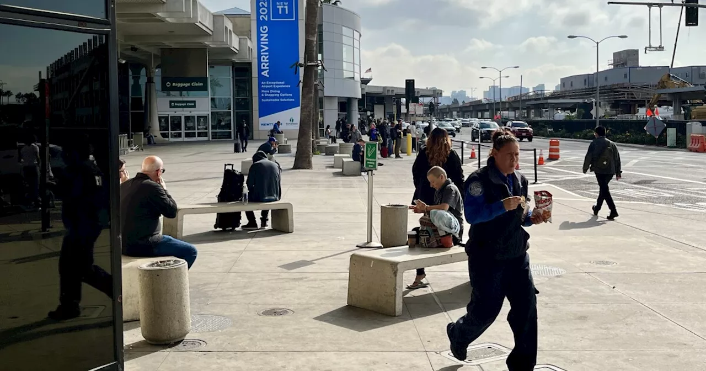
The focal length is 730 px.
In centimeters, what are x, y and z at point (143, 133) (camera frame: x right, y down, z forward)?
(-1596, -397, 5581)

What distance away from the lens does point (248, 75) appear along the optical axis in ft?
201

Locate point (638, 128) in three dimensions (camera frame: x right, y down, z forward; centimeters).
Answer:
(2089, -414, 5356)

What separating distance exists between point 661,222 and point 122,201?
34.1 ft

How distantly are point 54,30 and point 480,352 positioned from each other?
4009mm

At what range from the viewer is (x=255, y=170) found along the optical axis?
12.2m

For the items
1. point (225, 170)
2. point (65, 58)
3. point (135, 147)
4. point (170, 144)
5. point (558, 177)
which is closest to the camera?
point (65, 58)

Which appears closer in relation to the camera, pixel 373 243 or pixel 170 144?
pixel 373 243

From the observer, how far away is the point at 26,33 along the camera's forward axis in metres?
4.23

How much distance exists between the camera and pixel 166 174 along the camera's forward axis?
24.5m

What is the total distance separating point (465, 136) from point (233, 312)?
235 ft

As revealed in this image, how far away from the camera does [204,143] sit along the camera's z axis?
5344cm

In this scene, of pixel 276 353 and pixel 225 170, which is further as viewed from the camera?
pixel 225 170

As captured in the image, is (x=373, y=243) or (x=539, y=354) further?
(x=373, y=243)

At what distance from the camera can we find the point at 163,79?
164 ft

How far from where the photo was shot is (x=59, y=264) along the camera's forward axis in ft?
14.5

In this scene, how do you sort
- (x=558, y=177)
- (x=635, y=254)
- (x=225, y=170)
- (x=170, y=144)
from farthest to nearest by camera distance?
(x=170, y=144) → (x=558, y=177) → (x=225, y=170) → (x=635, y=254)

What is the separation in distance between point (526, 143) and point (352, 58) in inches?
972

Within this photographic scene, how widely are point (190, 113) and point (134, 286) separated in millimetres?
52813

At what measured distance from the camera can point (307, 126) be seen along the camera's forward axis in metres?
26.0

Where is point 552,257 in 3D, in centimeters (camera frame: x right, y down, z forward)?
(278, 100, 1020)

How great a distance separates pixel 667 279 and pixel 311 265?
4375mm

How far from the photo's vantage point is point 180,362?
5660mm
